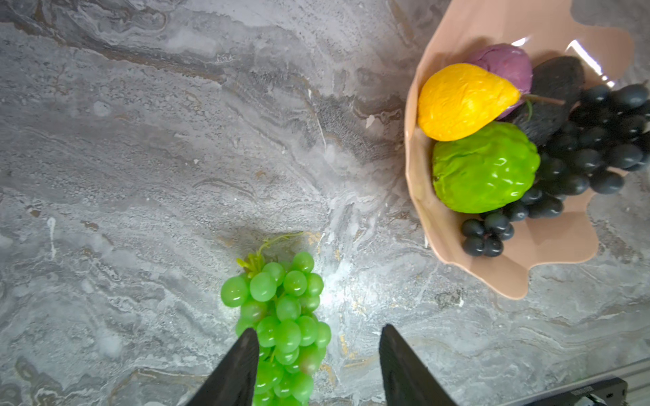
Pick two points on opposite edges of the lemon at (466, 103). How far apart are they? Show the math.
Real size ≈ 4.9 cm
Edges: (442, 69), (482, 127)
Size in the image = √((482 - 442)² + (127 - 69)²) = 70 px
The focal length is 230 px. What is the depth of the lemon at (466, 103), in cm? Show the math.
Depth = focal length · real size / size in the image = 230 · 4.9 / 70 = 16.1 cm
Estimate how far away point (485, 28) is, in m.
0.197
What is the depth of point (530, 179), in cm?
17.5
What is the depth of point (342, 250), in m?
0.226
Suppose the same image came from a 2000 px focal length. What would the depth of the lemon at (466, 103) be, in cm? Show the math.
Depth = focal length · real size / size in the image = 2000 · 4.9 / 70 = 140.0 cm
